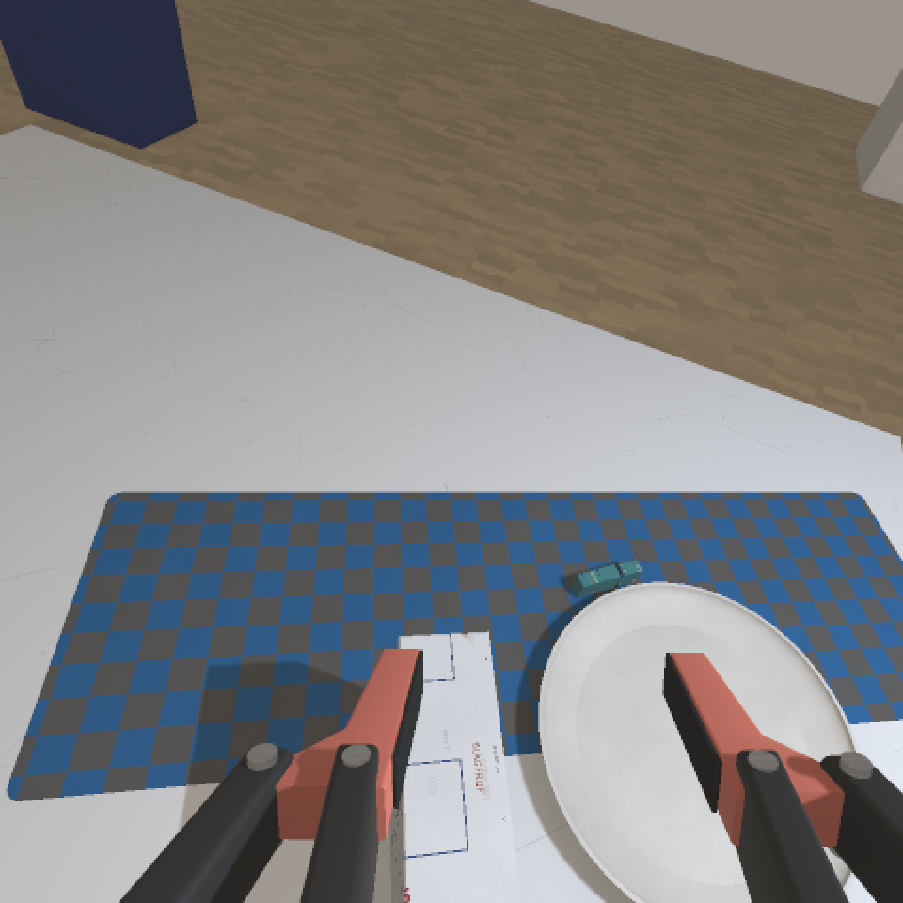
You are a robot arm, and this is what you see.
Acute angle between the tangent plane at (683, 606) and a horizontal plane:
24 deg
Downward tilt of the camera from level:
48 deg
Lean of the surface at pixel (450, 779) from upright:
90 deg
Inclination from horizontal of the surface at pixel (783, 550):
0 deg
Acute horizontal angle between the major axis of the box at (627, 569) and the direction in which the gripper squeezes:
22 deg
